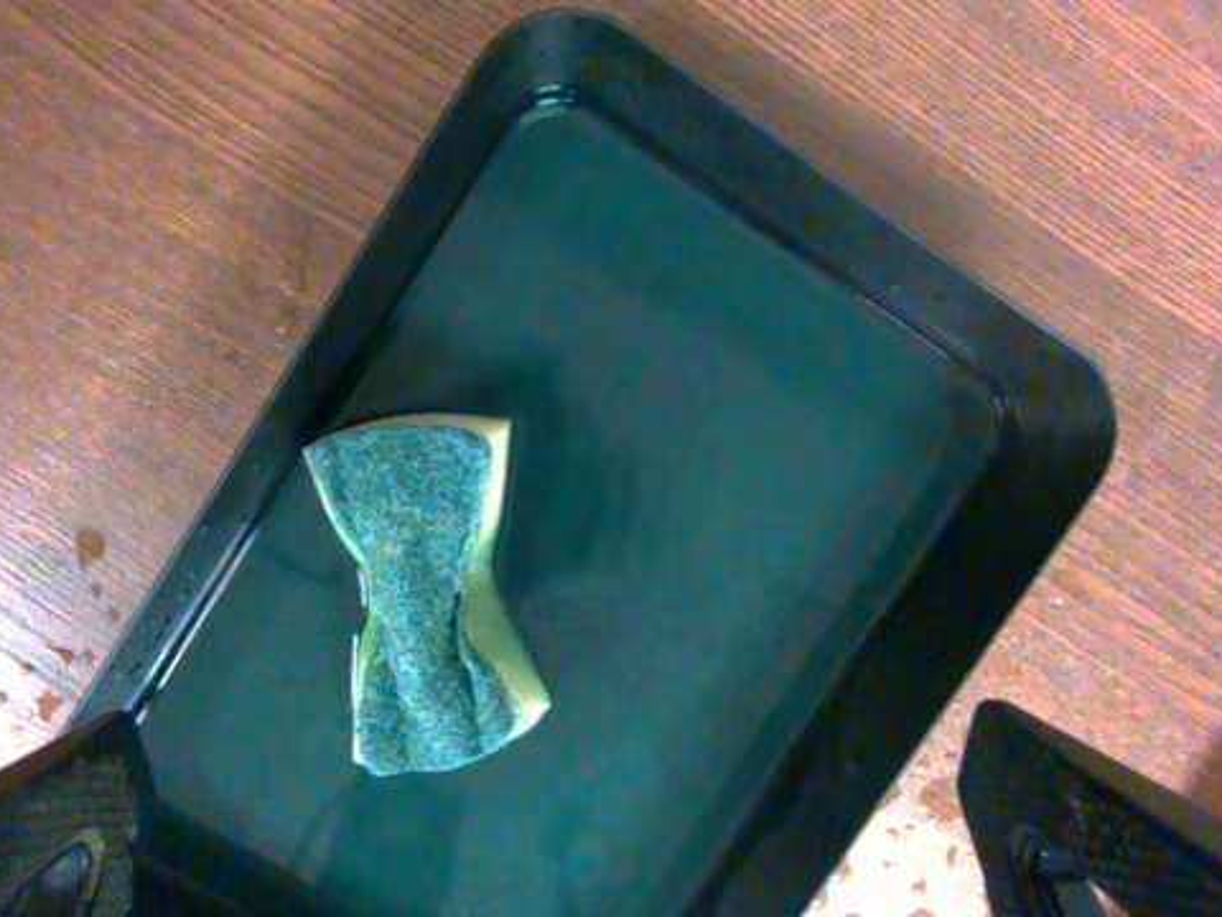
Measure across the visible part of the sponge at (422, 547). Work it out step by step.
Real size ≈ 9.5 cm
Endpoints: (403, 415), (455, 768)
Apparent size = √((455 − 403)² + (768 − 415)²) = 357 px
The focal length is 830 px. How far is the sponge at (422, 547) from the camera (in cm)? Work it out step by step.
Depth = focal length × real size / apparent size = 830 × 9.5 / 357 = 22.1 cm
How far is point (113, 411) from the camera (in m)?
0.236
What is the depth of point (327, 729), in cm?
24.5
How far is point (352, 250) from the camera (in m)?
0.236
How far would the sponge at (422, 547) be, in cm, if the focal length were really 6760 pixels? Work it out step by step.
Depth = focal length × real size / apparent size = 6760 × 9.5 / 357 = 179.9 cm
